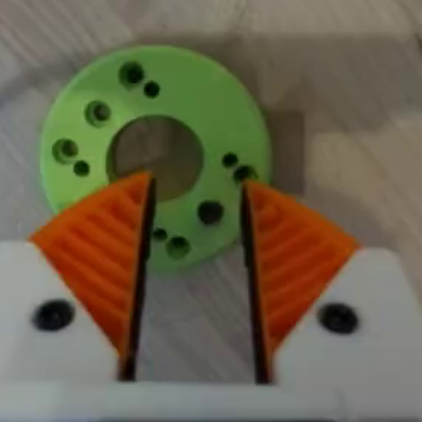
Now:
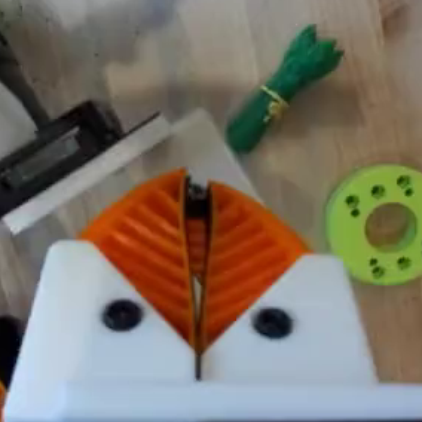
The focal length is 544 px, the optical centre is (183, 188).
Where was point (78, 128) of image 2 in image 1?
moved
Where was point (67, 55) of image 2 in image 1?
out of view
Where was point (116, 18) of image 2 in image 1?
out of view
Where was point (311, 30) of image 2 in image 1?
out of view
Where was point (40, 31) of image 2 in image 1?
out of view
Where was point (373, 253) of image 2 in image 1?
hidden
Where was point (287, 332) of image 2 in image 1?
on the gripper
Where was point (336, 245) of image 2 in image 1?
hidden
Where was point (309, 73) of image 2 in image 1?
out of view
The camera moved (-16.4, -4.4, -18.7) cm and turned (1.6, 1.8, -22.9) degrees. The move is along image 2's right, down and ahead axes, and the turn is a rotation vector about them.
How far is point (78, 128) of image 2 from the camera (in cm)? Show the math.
Same point in image 1: it moved, so can't triangulate
Depth by eye ≈ 19.9 cm
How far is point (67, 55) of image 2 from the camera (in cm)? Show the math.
Same point in image 1: out of view, so can't triangulate
Depth by eye ≈ 39.7 cm
